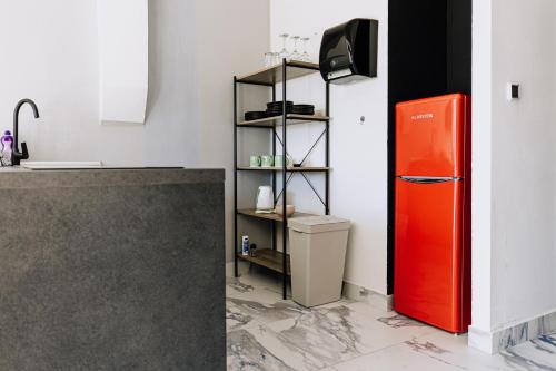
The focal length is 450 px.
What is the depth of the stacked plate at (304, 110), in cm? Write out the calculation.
Endpoints: (291, 108), (314, 110)
Real size ≈ 17.2 cm
Size in pixels = sqrt((314 - 291)^2 + (110 - 108)^2) = 23 px
Depth = focal length * real size / size in pixels = 450 * 17.2 / 23 = 336.5 cm
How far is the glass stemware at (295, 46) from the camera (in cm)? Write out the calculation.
Endpoints: (295, 35), (293, 59)
Real size ≈ 19.9 cm
Size in pixels = sqrt((295 - 293)^2 + (59 - 35)^2) = 24 px
Depth = focal length * real size / size in pixels = 450 * 19.9 / 24 = 373.1 cm
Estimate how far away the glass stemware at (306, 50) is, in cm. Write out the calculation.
Endpoints: (306, 36), (306, 61)
Real size ≈ 19.7 cm
Size in pixels = 61 - 36 = 25 px
Depth = focal length * real size / size in pixels = 450 * 19.7 / 25 = 354.6 cm
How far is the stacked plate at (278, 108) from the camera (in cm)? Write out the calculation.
Endpoints: (265, 108), (292, 108)
Real size ≈ 20.9 cm
Size in pixels = 292 - 265 = 27 px
Depth = focal length * real size / size in pixels = 450 * 20.9 / 27 = 348.3 cm
